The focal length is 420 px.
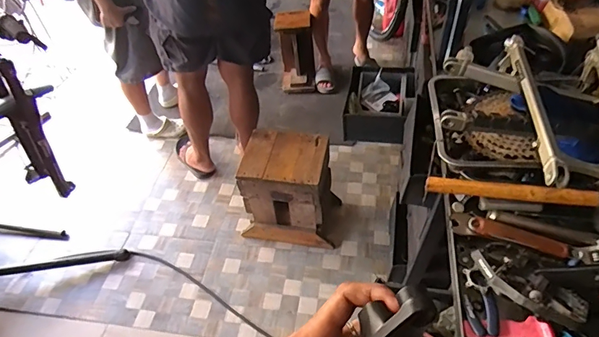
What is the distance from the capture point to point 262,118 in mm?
2237

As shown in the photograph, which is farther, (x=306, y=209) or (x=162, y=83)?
(x=162, y=83)

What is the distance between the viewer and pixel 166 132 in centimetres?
221.6

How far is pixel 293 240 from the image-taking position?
1741 mm

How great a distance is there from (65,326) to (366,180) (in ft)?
4.459

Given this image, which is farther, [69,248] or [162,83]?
[162,83]

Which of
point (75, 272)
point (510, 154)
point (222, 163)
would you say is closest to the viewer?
point (510, 154)

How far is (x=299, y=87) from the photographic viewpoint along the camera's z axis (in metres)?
2.464

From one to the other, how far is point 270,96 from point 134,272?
1182 millimetres

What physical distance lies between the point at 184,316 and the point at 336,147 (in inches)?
42.38

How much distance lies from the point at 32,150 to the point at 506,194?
1429 mm

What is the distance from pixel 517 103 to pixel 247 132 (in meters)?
1.243

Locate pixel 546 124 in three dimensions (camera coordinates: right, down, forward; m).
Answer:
(0.385, -0.068, 0.657)

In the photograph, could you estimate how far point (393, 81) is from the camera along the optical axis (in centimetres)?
157.6

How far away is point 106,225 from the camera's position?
6.414ft

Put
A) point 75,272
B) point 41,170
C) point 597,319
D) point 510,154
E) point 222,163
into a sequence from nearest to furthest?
point 597,319 < point 510,154 < point 41,170 < point 75,272 < point 222,163

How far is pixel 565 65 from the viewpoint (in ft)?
3.132

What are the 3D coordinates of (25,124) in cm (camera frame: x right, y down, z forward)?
(-85.7, -13.6, 131.3)

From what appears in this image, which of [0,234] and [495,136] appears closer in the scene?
[495,136]

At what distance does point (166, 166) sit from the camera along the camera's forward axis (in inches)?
81.87

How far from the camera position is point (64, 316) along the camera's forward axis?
5.302 ft

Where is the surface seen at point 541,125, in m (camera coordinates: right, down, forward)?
(0.385, -0.069, 0.671)

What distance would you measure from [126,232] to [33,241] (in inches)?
15.08
